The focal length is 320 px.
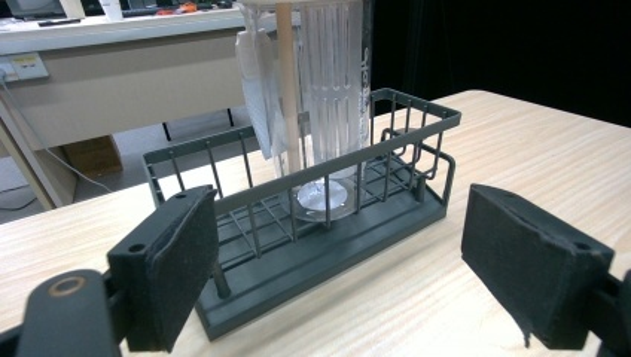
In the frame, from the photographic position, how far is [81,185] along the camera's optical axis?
1.624 metres

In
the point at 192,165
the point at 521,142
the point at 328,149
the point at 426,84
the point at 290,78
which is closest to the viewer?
the point at 290,78

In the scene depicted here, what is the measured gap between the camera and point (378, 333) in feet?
0.698

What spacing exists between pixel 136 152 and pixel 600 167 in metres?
2.123

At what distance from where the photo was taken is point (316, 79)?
0.641 feet

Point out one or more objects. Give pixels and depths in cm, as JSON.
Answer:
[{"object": "cup", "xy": [332, 89], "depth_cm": 19.9}, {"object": "basket", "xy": [313, 252], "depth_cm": 25.6}]

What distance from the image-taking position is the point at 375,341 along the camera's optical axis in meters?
0.208

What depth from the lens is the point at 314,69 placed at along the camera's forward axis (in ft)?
0.631

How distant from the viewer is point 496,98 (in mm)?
586

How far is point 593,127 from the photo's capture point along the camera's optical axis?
464 millimetres

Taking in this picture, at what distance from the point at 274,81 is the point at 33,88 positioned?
1.449m

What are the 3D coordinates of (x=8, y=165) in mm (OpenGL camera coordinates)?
(-1758, 74, -1834)

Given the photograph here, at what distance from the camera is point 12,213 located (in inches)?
57.55

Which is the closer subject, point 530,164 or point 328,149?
point 328,149

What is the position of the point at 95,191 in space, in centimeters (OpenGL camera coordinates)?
(-108.3, -6.1, -158.1)

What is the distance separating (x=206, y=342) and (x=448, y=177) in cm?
23.2

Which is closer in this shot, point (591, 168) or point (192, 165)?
point (591, 168)

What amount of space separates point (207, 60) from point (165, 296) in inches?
59.46
